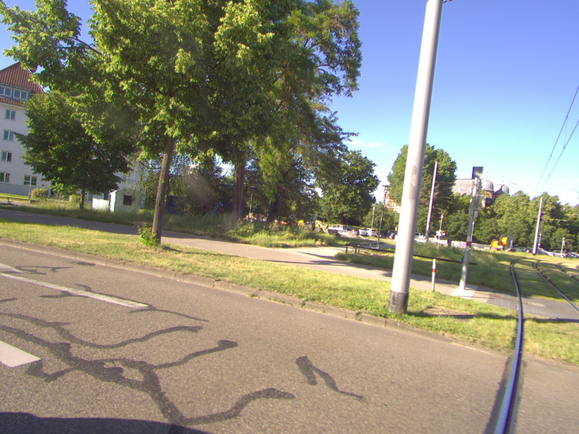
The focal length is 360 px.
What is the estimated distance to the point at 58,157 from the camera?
62.6ft

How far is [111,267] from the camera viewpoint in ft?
27.0

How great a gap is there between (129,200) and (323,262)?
2332 centimetres

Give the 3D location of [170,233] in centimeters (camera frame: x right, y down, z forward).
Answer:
(-571, 76, 1692)

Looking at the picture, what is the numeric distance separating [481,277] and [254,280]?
35.4 feet

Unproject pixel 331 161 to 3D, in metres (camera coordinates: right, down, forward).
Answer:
(3.45, -4.42, 30.07)

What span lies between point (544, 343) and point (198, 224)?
16457 millimetres

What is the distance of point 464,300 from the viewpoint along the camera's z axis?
920 centimetres

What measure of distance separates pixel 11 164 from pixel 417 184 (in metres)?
56.7

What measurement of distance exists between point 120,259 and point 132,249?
1.75 meters

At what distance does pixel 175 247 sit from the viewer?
12302mm

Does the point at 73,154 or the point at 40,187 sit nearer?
the point at 73,154

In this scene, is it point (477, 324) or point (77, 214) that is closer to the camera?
point (477, 324)

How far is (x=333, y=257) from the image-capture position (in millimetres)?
16428

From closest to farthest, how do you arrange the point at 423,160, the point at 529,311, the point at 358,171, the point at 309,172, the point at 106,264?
the point at 423,160, the point at 106,264, the point at 529,311, the point at 309,172, the point at 358,171

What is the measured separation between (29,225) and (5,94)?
45.6 meters

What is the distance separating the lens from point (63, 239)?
10334 mm

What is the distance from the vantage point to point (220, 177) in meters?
29.6

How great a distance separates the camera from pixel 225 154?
1076cm

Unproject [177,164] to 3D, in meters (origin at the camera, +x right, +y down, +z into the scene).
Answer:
(-7.86, -3.55, 24.88)

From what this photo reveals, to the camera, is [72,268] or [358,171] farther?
[358,171]

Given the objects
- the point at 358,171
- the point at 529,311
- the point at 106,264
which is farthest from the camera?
the point at 358,171

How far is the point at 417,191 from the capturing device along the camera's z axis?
21.5ft
